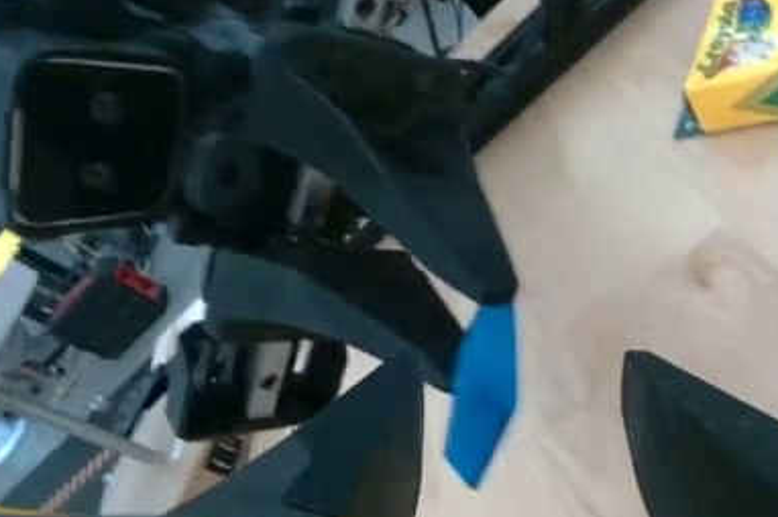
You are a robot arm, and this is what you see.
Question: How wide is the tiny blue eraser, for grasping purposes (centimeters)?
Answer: 1.2 cm

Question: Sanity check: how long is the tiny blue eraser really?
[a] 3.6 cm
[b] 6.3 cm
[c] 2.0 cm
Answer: a

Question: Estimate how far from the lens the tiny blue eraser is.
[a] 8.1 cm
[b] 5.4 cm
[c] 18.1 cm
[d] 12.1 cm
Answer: d

